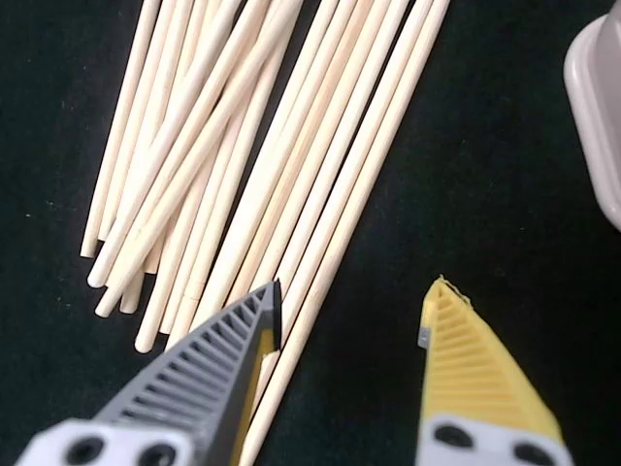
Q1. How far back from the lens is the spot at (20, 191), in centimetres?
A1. Looks like 18.0 centimetres.

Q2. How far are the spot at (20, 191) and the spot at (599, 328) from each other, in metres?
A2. That's roughly 0.211 metres.

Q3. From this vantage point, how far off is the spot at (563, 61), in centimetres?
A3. It's about 14.1 centimetres away.

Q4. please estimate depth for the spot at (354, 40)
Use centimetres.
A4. Close to 15.4 centimetres.

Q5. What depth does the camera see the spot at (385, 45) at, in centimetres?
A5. 15.2 centimetres.

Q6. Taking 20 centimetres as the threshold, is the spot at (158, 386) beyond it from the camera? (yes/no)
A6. No

